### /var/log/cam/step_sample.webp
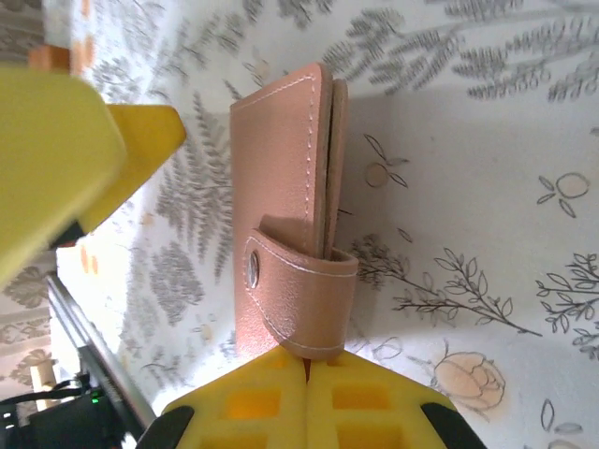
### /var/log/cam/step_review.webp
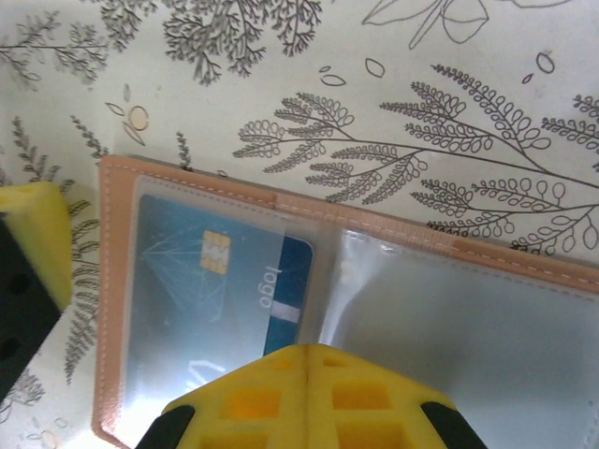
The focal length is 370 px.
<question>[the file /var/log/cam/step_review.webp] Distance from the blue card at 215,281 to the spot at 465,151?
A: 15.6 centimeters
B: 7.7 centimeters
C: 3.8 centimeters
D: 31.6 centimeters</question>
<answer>B: 7.7 centimeters</answer>
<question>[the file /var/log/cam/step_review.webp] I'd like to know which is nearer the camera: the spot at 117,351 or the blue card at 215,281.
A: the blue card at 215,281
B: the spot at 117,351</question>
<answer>A: the blue card at 215,281</answer>
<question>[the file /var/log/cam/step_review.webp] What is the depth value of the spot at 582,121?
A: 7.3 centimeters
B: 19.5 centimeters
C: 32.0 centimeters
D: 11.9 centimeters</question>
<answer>A: 7.3 centimeters</answer>
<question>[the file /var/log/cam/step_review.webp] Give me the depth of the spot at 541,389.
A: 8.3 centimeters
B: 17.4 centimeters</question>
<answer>A: 8.3 centimeters</answer>
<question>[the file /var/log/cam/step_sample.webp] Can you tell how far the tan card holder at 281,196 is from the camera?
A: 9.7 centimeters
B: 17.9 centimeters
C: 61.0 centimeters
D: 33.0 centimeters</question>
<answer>A: 9.7 centimeters</answer>
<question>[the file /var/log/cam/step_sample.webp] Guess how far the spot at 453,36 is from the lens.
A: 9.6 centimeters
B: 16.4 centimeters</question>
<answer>A: 9.6 centimeters</answer>
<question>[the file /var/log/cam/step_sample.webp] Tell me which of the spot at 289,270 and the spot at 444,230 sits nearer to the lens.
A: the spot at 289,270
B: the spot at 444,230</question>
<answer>A: the spot at 289,270</answer>
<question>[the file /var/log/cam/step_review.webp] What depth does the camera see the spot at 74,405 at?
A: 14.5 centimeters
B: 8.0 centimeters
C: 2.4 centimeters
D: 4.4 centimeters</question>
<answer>A: 14.5 centimeters</answer>
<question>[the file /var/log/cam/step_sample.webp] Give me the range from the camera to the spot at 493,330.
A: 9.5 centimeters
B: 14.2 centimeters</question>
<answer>A: 9.5 centimeters</answer>
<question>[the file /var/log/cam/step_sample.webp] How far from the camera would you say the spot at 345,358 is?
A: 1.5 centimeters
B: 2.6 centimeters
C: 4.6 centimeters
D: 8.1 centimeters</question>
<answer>D: 8.1 centimeters</answer>
